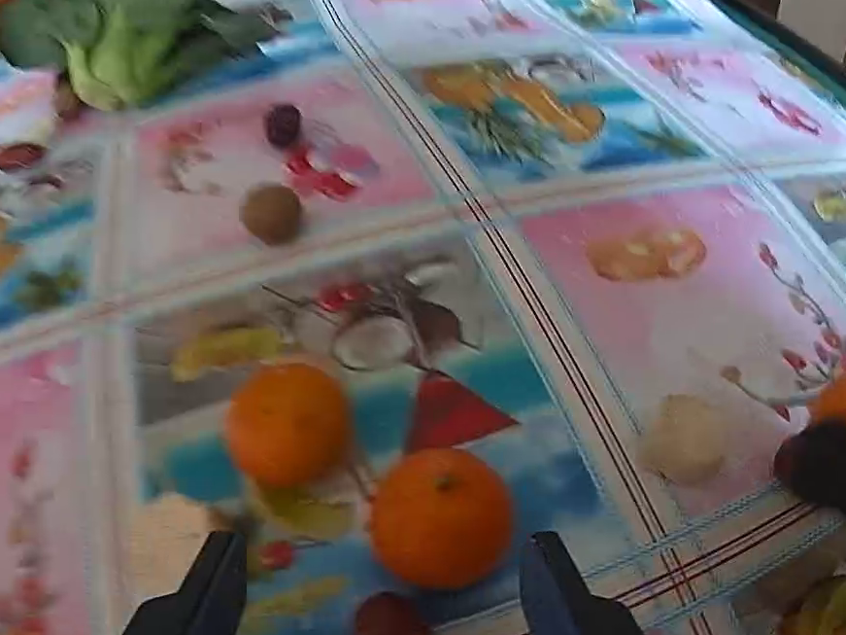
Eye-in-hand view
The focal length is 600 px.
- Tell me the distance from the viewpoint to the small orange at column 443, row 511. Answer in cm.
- 12.4 cm.
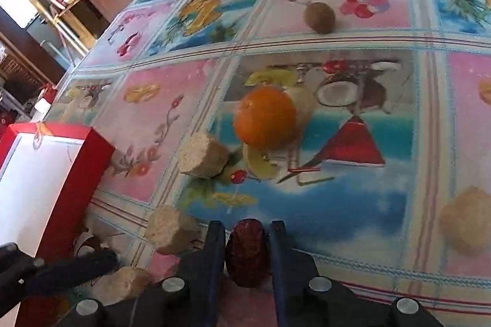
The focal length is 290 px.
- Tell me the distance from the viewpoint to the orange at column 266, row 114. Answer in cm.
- 13.7 cm.
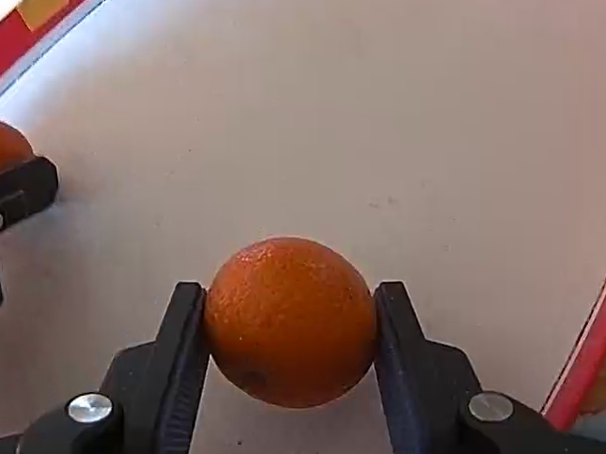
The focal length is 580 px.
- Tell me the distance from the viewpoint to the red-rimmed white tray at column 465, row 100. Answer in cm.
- 16.4 cm.
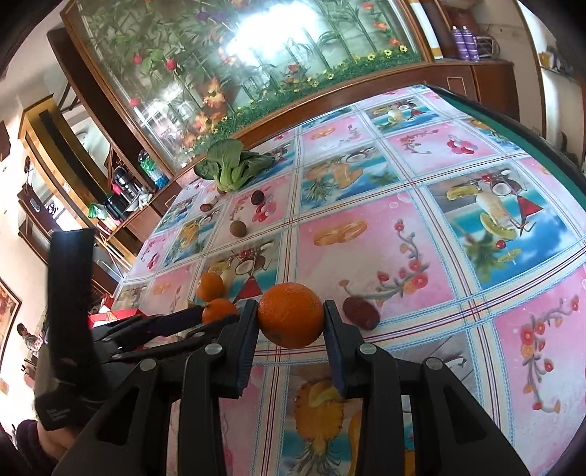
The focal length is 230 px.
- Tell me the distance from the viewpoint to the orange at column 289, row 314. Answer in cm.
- 10.0 cm.
